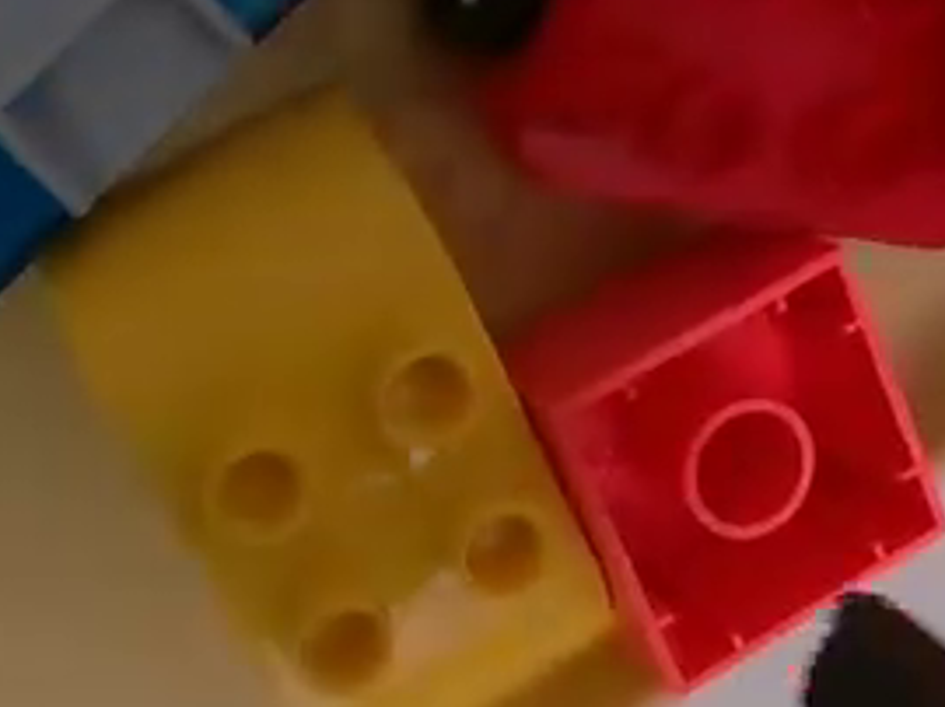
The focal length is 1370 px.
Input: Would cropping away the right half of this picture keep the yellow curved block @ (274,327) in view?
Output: yes
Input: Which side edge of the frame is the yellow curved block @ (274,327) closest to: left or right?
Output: left
